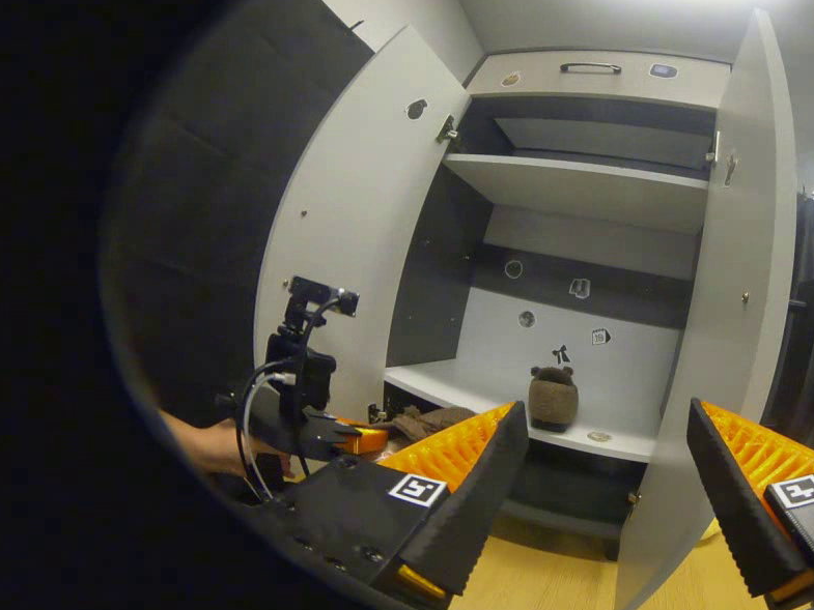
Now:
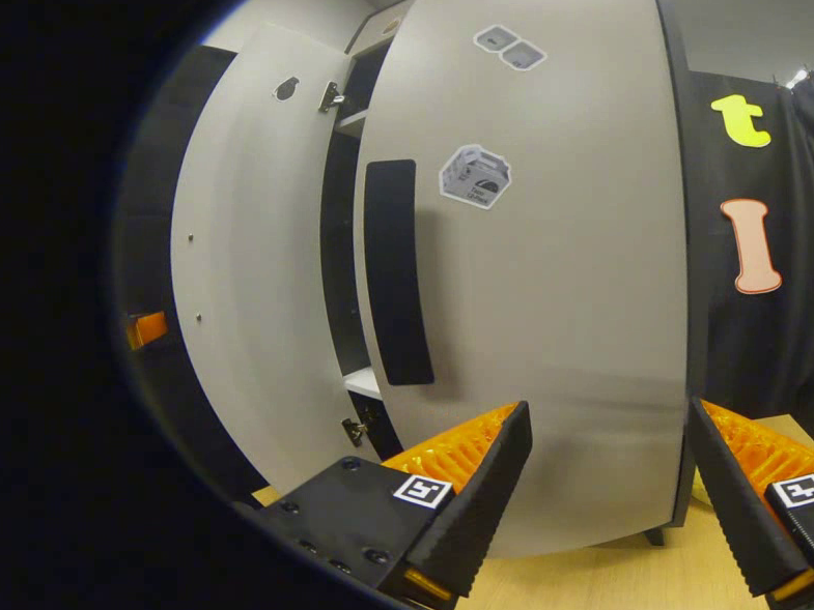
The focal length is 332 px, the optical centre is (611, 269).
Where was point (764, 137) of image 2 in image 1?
hidden
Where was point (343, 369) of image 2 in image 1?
[388, 362]
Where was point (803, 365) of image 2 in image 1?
hidden
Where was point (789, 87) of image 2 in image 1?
out of view
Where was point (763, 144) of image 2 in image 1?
hidden
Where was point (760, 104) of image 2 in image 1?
hidden
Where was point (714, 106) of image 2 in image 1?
hidden
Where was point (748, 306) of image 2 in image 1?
hidden
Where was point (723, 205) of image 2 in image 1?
hidden
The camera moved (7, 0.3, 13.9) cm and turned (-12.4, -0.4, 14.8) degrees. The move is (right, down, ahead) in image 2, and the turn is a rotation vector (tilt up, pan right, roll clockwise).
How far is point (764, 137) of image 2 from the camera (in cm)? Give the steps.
Same point in image 1: hidden, so can't triangulate
Estimated depth ≈ 104.1 cm
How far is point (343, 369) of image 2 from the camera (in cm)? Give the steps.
Same point in image 1: (388, 362)
Lens distortion: too large to triangulate
Estimated depth ≈ 36.0 cm
